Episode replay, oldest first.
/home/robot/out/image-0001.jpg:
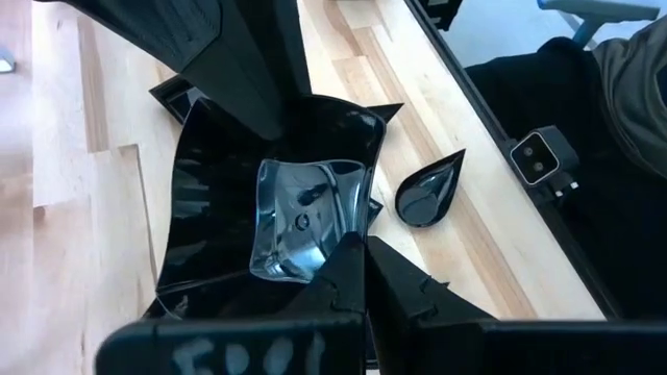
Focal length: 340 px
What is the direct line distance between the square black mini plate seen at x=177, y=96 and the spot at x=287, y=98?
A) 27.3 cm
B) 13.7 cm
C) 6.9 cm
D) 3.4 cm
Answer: A)
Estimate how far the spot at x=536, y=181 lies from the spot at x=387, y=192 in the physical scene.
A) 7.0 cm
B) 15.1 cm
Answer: B)
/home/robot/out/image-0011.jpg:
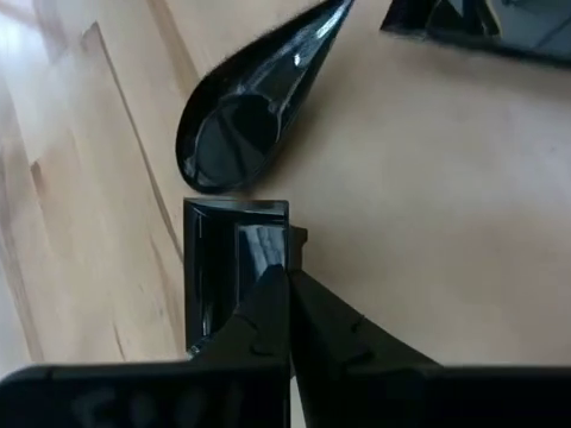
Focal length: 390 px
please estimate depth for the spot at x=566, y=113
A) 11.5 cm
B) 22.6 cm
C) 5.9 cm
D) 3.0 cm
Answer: A)
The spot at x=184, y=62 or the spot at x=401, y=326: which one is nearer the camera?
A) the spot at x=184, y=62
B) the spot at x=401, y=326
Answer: B)
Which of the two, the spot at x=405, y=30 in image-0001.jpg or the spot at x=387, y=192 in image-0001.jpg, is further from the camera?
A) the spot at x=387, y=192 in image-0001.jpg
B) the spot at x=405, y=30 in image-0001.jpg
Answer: B)
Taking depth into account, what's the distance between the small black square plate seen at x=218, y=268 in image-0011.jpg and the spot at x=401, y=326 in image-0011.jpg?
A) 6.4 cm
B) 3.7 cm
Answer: A)
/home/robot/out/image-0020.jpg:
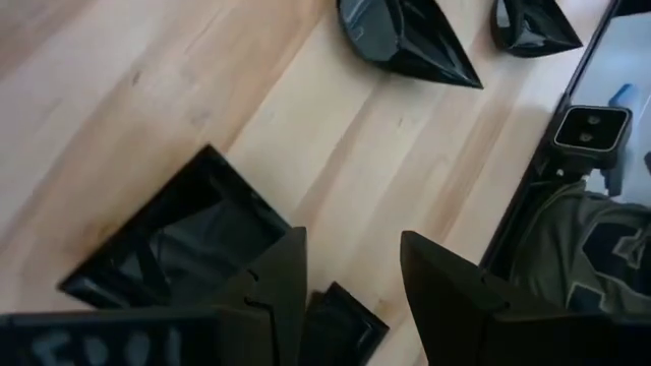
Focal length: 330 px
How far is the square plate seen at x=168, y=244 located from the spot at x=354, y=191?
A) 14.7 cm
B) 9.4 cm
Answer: B)
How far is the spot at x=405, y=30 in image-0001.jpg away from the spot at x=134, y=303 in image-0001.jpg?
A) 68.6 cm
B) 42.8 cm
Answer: B)
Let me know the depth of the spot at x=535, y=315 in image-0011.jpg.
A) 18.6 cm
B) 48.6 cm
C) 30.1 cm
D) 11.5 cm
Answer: D)
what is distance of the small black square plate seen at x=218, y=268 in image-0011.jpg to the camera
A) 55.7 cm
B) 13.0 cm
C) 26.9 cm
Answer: B)
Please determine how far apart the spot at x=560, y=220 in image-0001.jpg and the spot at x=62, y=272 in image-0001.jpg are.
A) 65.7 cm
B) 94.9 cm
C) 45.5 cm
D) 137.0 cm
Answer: C)
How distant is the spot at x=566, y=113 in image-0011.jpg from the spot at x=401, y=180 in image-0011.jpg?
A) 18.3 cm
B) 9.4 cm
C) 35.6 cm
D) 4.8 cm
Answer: D)
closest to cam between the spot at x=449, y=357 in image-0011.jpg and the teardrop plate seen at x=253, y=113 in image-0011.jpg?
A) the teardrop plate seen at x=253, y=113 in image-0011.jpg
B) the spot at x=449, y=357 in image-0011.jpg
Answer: B)
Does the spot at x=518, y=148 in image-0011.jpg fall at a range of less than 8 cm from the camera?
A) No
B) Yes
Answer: A)
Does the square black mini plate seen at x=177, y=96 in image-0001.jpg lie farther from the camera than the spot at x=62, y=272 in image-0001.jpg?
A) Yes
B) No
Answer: A)
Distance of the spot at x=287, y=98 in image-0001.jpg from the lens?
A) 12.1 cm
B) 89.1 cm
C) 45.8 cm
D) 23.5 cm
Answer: A)
